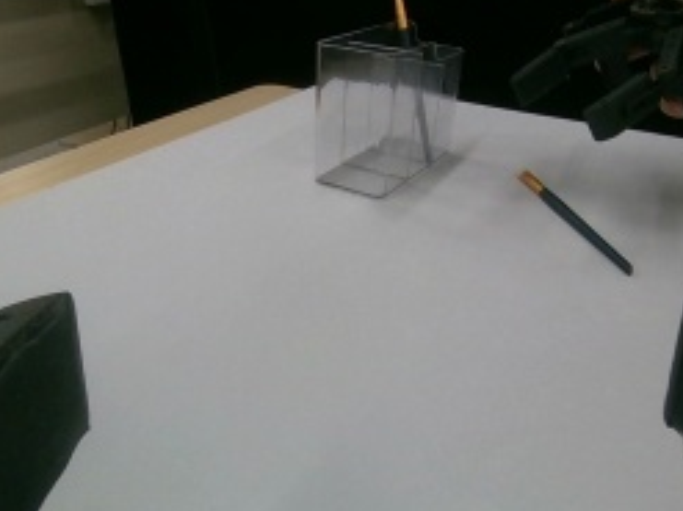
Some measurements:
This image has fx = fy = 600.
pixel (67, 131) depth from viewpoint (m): 1.731
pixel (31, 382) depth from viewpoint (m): 0.072
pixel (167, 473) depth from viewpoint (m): 0.214
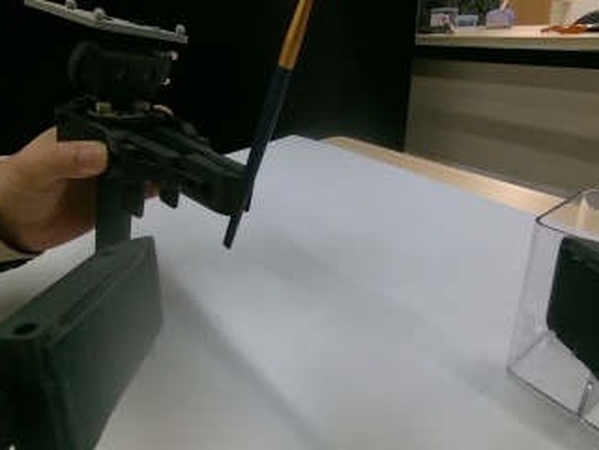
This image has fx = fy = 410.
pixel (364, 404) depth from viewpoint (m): 0.226
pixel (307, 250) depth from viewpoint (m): 0.377
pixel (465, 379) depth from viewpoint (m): 0.234
